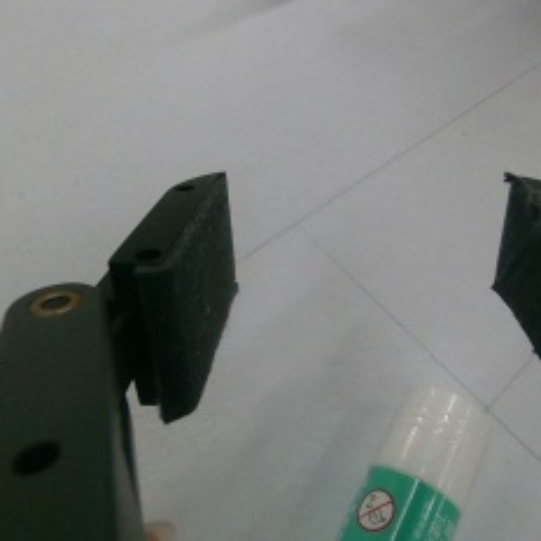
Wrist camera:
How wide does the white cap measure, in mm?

23 millimeters

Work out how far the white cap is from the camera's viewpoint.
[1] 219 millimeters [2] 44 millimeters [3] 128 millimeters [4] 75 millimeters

3

